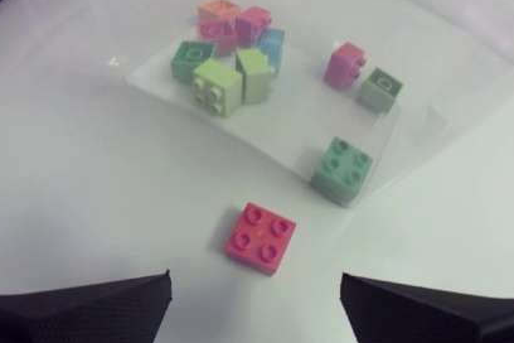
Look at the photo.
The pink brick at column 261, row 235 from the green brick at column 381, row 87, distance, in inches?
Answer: 3.9
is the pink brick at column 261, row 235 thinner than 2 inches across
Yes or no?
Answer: Yes.
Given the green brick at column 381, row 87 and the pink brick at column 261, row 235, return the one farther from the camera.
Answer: pink brick
